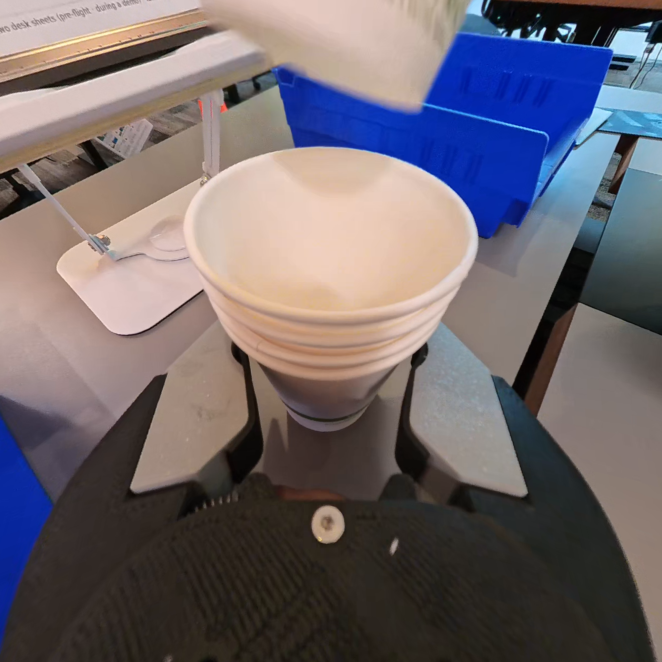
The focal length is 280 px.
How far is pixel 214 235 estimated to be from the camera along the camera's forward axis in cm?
9.3

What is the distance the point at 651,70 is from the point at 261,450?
169.06 inches

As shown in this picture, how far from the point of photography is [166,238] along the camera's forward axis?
298 millimetres

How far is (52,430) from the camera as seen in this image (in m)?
0.203

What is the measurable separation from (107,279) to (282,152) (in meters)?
0.267

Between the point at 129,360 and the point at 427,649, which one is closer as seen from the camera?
the point at 427,649

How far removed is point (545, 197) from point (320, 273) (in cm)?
33.9

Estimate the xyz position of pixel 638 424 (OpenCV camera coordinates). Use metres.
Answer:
(0.205, 0.063, 0.185)

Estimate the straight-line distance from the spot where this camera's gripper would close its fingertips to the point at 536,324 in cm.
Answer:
18.8

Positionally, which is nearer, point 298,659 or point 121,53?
point 298,659

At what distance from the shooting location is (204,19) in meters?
0.178

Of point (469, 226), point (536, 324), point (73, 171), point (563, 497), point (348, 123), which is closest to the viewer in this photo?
point (563, 497)

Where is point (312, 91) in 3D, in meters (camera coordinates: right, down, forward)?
(-0.019, -0.245, 0.284)

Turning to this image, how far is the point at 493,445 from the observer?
0.221 feet

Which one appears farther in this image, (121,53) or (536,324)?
(536,324)

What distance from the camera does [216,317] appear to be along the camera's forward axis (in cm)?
25.2

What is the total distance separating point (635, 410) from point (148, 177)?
0.570 metres

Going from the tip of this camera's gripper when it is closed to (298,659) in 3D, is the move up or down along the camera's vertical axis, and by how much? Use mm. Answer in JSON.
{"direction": "down", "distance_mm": 58}

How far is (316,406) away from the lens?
0.117 metres

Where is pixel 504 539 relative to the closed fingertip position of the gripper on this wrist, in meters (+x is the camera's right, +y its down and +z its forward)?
(0.032, 0.052, -0.102)

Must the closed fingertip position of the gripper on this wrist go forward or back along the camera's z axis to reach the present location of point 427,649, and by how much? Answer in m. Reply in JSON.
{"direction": "back", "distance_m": 0.115}

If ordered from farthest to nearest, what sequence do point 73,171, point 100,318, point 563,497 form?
point 73,171 > point 100,318 > point 563,497

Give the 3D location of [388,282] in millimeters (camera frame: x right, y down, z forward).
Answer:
(26, -22, 124)

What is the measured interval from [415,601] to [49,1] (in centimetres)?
27.2

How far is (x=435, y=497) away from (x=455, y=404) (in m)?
0.024

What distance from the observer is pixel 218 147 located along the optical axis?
0.910 feet

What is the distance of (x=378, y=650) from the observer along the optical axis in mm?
37
